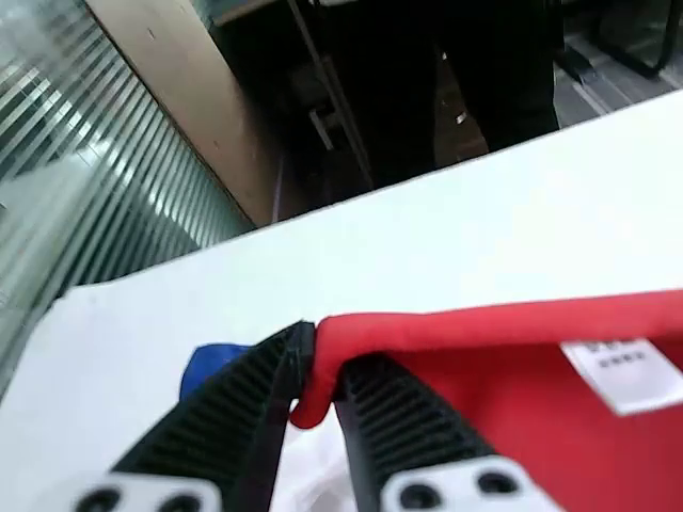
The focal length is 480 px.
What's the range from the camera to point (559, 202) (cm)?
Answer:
43.6 cm
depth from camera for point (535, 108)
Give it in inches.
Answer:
40.9 in
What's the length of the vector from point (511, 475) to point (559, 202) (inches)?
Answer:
16.0 in
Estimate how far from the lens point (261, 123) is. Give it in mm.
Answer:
1711 mm
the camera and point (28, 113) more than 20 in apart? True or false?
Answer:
true
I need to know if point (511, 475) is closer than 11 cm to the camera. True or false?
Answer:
true
